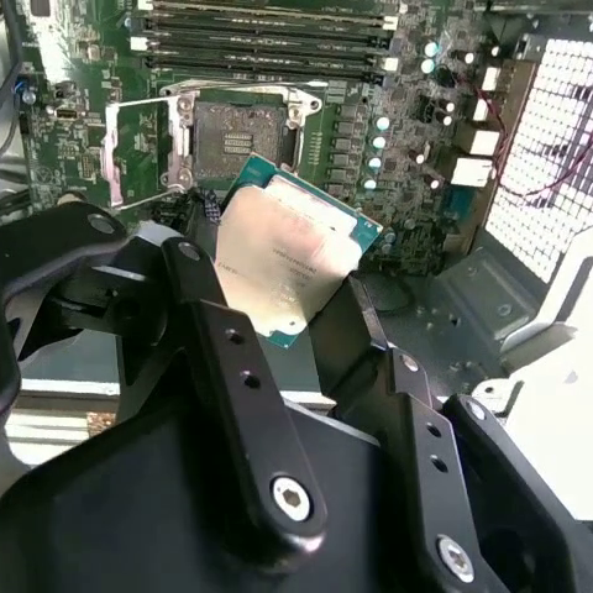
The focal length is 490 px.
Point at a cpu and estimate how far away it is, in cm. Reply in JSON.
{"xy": [292, 253], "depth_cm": 14.8}
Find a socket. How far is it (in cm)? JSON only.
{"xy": [229, 135], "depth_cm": 32.1}
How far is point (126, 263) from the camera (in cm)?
10.9
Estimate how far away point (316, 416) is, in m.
0.09
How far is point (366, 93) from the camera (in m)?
0.31
